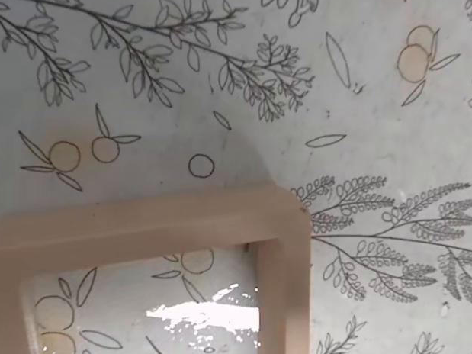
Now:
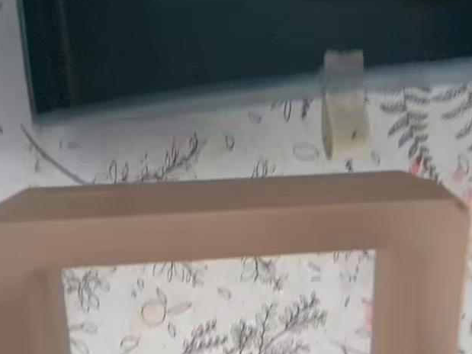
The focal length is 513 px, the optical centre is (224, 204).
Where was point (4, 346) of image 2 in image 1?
moved
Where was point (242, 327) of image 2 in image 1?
out of view
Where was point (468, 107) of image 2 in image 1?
out of view
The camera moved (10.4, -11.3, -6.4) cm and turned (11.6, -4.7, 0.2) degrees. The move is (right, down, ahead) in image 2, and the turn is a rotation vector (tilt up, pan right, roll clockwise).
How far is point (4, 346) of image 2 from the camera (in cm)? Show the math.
Same point in image 1: it moved, so can't triangulate
Estimated depth ≈ 7.0 cm
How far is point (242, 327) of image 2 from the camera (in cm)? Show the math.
Same point in image 1: out of view, so can't triangulate
Estimated depth ≈ 20.1 cm
